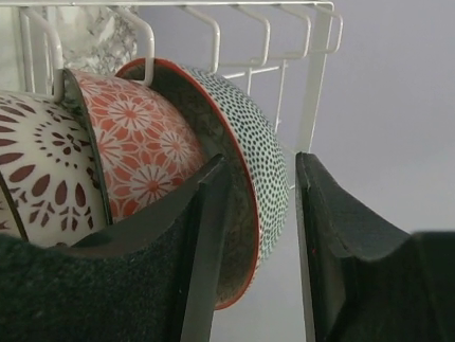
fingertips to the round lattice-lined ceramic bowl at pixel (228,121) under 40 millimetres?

Yes.

